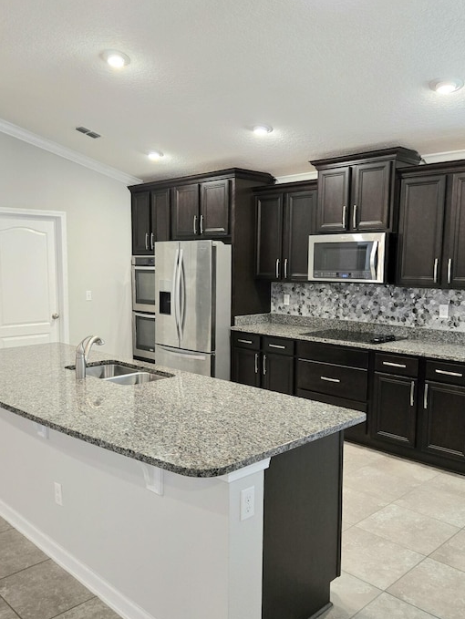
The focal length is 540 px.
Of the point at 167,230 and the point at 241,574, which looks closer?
the point at 241,574

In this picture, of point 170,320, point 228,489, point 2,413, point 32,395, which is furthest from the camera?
point 170,320

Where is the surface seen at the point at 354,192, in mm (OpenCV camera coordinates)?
(989, -948, 4464)

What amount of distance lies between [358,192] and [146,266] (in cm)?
268

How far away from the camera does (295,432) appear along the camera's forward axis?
6.57ft

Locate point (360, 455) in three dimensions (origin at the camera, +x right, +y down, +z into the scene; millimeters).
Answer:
(1009, 1152, 4263)

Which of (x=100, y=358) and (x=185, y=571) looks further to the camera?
(x=100, y=358)

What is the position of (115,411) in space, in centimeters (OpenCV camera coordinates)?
(-50, 43, 227)

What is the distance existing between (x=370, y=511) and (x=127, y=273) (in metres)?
4.06

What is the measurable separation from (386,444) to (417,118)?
2407mm

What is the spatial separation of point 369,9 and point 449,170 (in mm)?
1711

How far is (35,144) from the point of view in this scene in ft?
17.7

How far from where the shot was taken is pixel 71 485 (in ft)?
8.20

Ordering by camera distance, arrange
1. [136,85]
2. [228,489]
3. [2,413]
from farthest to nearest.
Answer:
1. [136,85]
2. [2,413]
3. [228,489]

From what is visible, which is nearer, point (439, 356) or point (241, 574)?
point (241, 574)

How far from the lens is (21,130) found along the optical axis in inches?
205

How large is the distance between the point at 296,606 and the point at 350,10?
8.87 ft

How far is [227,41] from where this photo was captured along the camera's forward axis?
10.1ft

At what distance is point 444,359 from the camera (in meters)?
3.83

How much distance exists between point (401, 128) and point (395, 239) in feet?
2.77

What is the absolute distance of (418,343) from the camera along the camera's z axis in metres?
4.36

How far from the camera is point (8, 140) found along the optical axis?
17.0 feet

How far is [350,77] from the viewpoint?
331 cm
